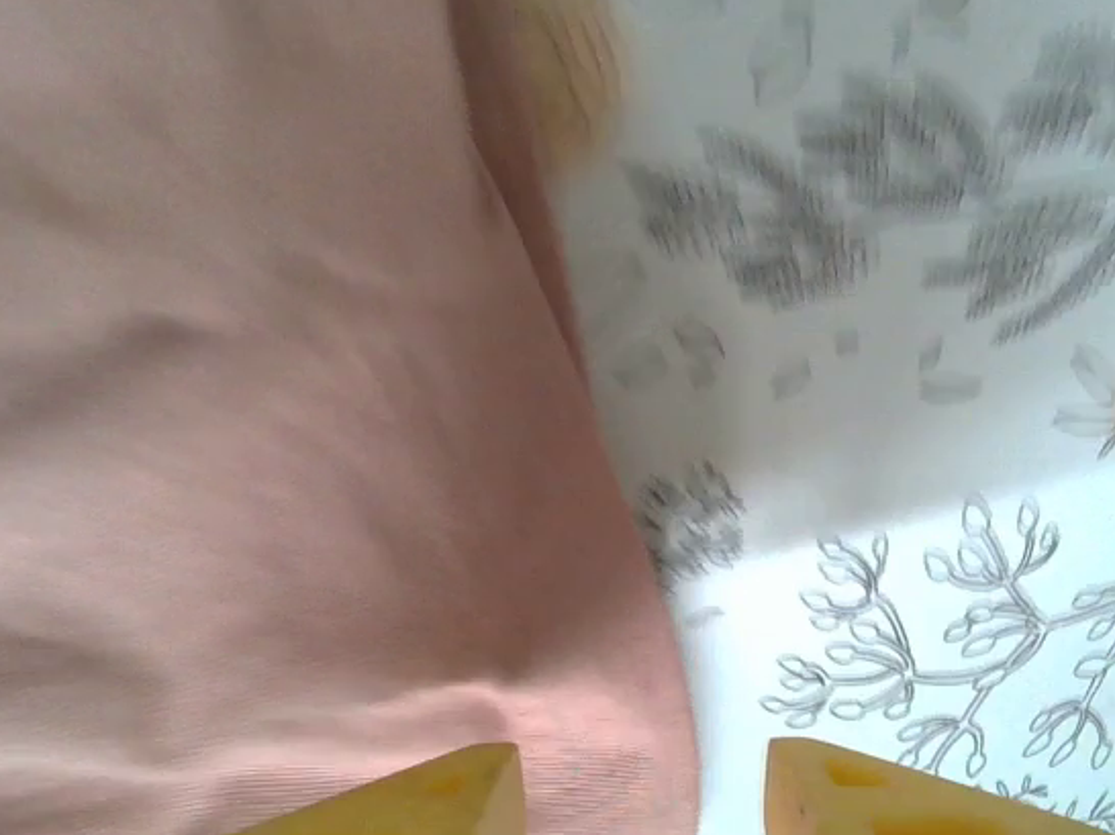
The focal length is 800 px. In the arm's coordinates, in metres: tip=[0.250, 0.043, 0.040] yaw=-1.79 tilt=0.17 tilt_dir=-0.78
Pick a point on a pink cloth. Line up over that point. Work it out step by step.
Pink cloth: pixel (309, 546)
Going straight down, the gripper lands at: (624, 652)
Offset right in the image ~ -0.044 m
Offset up in the image ~ 0.019 m
Image right, in the arm's axes = (cos(yaw), sin(yaw)) = (cos(-1.79), sin(-1.79)) = (-0.217, -0.976)
Image up, in the arm's axes = (-sin(yaw), cos(yaw)) = (0.976, -0.217)
Move = offset right * image right + offset up * image up = -0.044 * (-0.217, -0.976) + 0.019 * (0.976, -0.217) = (0.028, 0.039) m
Target = tip + move = (0.250, 0.043) + (0.028, 0.039) = (0.278, 0.082) m
Length of the move = sqrt(0.028**2 + 0.039**2) = 0.048 m
Lined up before moving (within 0.02 m)? 0.048 >= 0.02, so no
